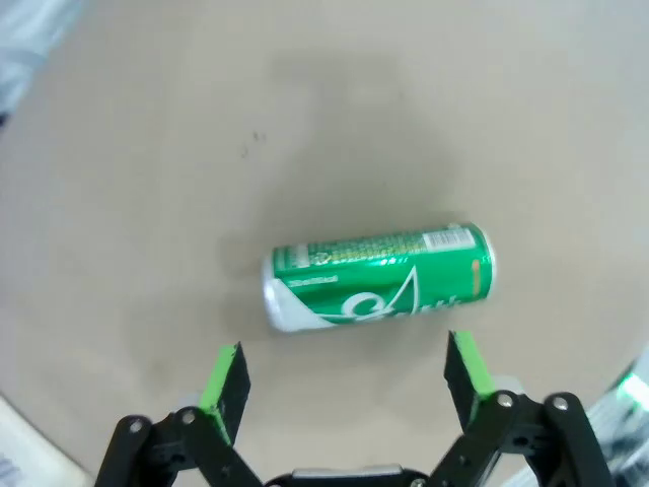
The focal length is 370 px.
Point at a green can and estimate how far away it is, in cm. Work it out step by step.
Pixel: (379, 275)
Opposite edges: (263, 292), (494, 263)
Apparent span = sqrt((494 - 263)**2 + (292 - 263)**2) = 233 px
Actual span ~ 13.4 cm
Depth = focal length * actual span / apparent span = 370 * 13.4 / 233 = 21.3 cm
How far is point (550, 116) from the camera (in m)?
0.226
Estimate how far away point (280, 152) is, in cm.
22.7
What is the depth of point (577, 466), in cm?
6.9
